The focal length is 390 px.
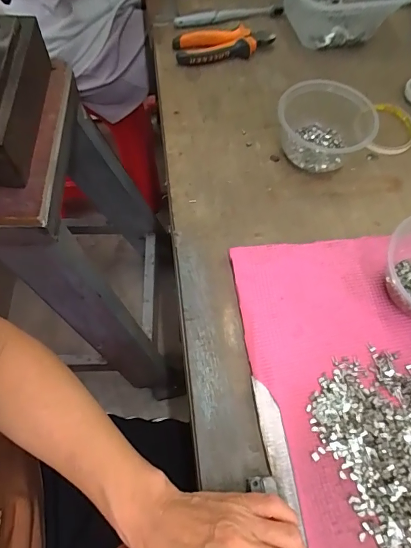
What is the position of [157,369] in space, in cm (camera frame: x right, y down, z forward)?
(-11.6, 23.0, 95.3)

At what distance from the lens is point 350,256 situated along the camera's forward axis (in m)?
0.433

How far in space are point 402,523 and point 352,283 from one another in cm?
21.5

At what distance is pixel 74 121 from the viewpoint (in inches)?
28.41

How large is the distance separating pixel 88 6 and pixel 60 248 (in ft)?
1.619

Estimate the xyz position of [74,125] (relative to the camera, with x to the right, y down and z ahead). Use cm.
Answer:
(-24.4, -27.7, 73.3)

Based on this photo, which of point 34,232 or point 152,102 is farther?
point 152,102

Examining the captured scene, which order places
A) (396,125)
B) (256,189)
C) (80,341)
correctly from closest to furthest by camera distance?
(256,189)
(396,125)
(80,341)

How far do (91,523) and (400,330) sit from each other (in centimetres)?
45.0

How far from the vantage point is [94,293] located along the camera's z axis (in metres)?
0.672

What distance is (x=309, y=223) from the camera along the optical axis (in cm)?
45.7

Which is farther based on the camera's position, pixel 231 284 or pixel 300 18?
pixel 300 18

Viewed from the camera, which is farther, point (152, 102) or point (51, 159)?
point (152, 102)

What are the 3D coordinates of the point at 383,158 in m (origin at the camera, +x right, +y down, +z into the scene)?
(0.231, -0.150, 0.513)

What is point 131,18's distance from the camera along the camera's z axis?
859 mm

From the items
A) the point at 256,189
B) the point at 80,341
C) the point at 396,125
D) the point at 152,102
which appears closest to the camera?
the point at 256,189

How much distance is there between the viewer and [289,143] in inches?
19.96

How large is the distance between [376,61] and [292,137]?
0.238 m

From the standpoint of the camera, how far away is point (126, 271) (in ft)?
3.869

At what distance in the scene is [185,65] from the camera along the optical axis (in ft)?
1.888

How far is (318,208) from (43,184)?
0.350 m

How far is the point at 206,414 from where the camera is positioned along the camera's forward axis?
0.367 m

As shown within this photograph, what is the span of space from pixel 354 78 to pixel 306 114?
15.5 centimetres
